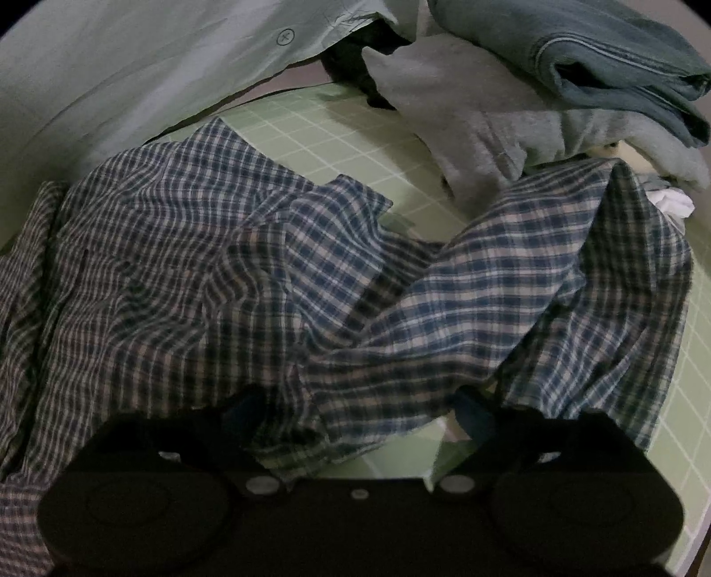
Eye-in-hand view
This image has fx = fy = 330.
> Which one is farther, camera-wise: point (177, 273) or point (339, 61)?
point (339, 61)
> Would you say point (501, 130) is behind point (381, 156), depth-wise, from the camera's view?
nope
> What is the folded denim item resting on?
A grey piece of fabric
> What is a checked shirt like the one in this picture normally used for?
It is worn as clothing on the upper body.
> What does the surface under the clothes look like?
It is a pale green surface with a grid of light lines.
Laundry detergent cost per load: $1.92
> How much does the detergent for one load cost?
The detergent costs $1.92 per load.
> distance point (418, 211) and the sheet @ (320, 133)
approximately 164 millimetres
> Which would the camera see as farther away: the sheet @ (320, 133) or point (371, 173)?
the sheet @ (320, 133)
